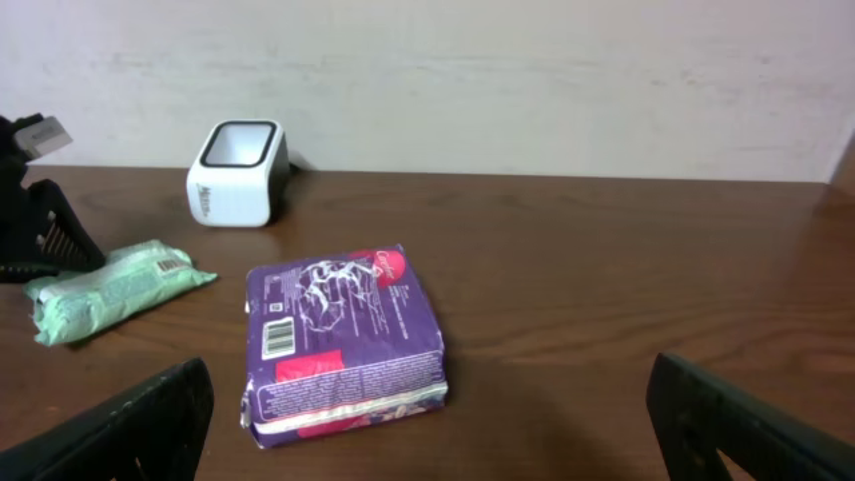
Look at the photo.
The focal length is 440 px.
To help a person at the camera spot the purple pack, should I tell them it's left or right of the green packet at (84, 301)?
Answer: right
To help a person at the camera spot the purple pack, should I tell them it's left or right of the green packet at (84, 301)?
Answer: right
